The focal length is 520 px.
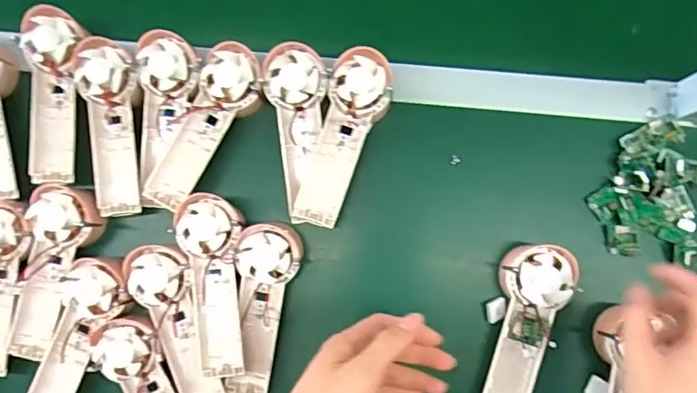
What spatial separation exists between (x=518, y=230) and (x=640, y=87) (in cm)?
19.2

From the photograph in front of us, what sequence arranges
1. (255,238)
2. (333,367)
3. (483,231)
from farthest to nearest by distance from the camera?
(483,231), (255,238), (333,367)

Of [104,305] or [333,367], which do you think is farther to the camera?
[104,305]

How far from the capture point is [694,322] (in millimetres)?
344

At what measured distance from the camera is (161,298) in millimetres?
519

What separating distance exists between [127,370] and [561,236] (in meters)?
0.451

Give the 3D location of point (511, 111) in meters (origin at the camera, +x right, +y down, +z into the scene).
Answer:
(0.167, -0.087, 0.540)

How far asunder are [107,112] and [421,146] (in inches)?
12.97

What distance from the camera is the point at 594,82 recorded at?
0.537 m

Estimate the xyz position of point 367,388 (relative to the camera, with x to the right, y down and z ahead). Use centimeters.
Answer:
(1.2, 11.8, 32.3)

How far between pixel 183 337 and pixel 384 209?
0.808 ft

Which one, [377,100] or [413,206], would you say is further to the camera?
[413,206]

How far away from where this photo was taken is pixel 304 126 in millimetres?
528

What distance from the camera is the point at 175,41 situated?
20.37 inches

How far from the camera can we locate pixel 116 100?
21.20 inches

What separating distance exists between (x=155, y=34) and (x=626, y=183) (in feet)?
1.600

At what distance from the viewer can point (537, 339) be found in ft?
1.632

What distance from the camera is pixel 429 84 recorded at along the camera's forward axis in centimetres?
54.6

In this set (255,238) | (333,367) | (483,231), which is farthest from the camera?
(483,231)

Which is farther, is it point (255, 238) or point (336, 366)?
point (255, 238)

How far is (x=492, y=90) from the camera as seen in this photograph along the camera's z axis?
536 millimetres

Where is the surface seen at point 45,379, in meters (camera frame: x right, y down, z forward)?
(-0.306, 0.185, 0.531)
